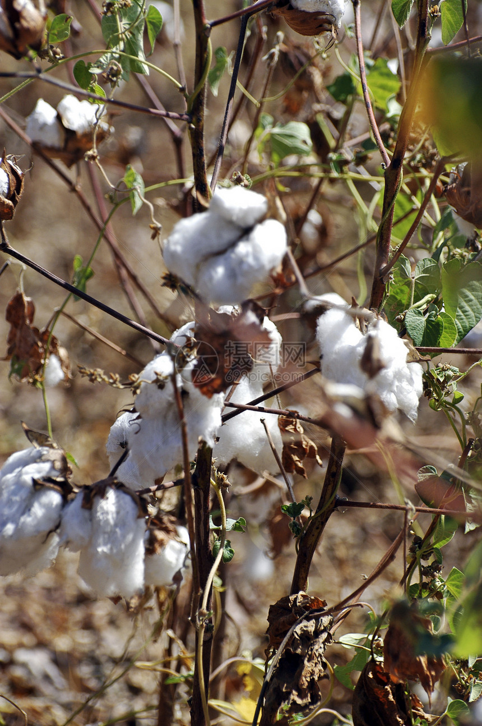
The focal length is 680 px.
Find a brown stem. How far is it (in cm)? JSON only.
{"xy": [318, 516], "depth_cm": 40.8}
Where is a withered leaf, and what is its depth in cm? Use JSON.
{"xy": [409, 648], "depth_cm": 34.4}
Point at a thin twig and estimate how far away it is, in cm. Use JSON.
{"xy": [278, 461], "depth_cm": 43.7}
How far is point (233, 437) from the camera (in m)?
0.442
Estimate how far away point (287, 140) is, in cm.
59.0
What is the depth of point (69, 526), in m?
0.329
